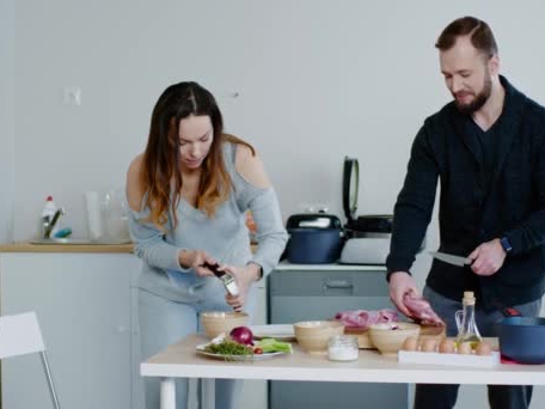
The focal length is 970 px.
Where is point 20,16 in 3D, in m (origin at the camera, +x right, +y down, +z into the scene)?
(-1.14, -0.86, 4.45)

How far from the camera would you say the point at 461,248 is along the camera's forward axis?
8.53 feet

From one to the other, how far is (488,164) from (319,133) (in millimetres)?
1730

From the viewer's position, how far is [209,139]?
2.68 metres

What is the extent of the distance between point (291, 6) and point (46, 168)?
132cm

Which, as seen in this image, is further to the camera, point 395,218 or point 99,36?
point 99,36

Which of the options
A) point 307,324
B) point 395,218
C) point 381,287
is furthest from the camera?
point 381,287

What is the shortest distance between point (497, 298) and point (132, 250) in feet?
5.89

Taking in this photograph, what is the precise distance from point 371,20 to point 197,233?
1.78 m

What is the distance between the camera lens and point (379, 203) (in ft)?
13.8

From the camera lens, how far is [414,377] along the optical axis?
79.2 inches

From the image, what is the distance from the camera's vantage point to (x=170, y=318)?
267 centimetres

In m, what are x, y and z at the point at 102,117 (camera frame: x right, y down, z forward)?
(-0.76, -0.39, 4.38)

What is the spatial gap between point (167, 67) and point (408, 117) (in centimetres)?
109

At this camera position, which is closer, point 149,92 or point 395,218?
point 395,218

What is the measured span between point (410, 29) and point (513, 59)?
1.49ft

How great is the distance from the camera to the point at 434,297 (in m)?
2.65

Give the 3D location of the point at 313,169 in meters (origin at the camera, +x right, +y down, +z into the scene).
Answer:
(0.18, -0.15, 4.23)

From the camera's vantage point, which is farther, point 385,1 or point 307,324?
point 385,1

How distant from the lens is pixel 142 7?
4.35m

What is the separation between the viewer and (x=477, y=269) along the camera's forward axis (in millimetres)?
2386

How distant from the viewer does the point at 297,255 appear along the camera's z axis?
12.6 ft

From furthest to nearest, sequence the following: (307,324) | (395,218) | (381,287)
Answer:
(381,287) > (395,218) > (307,324)
